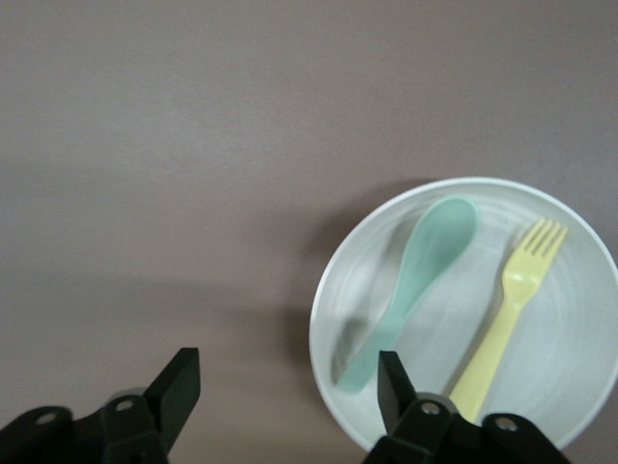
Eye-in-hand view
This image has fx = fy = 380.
The actual distance between the spot at [325, 212] and the spot at [171, 377] is close to 15.5 cm.
Seen from the camera, the spot at [567, 281] lies at a depth of 25.6 cm.
Of the two, the spot at [325, 212] and the spot at [171, 377], the one nearest the camera is the spot at [171, 377].
From where the picture was taken, the spot at [300, 272] is about 26.2 cm away.
The range from the camera to the spot at [359, 357] is 25.4 cm.
The scene depth at the spot at [479, 23] is 24.1 cm.
